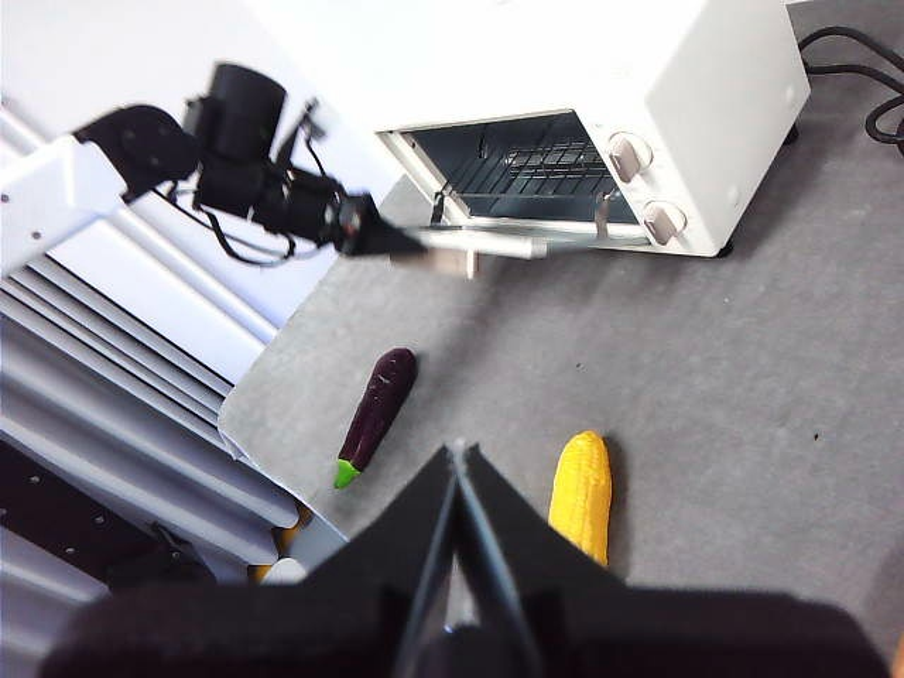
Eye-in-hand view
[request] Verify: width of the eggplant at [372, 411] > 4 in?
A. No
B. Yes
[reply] A
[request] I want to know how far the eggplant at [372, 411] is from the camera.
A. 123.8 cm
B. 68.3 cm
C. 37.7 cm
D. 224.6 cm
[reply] B
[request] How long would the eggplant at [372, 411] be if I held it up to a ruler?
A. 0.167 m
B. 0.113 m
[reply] A
